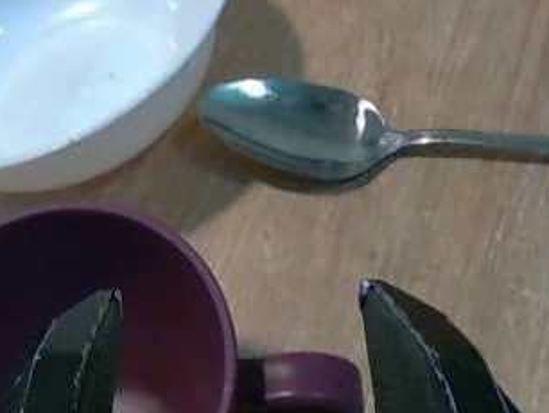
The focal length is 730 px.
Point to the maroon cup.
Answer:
(8, 379)

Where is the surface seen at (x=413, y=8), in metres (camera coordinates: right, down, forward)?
(0.052, -0.076, 0.287)

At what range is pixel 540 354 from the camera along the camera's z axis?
0.661ft

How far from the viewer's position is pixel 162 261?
0.181 meters

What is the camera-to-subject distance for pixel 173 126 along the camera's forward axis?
0.273 metres

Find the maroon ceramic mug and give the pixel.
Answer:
(171,367)

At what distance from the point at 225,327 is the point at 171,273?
3.3 cm

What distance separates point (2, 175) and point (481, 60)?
16.9 centimetres

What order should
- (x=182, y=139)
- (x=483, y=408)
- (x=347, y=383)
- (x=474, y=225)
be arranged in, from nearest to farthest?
(x=483, y=408)
(x=347, y=383)
(x=474, y=225)
(x=182, y=139)

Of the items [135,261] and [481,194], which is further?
[481,194]

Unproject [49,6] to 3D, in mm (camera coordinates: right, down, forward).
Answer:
(-101, -90, 316)

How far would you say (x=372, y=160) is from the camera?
0.246 meters

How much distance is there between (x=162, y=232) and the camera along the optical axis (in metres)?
0.174

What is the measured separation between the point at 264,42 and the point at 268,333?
126mm

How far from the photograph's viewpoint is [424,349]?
87 millimetres

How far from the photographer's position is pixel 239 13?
30.5cm

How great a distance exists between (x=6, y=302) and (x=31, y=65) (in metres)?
0.146

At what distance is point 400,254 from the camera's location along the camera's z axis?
226mm

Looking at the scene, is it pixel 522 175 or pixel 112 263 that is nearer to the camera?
pixel 112 263
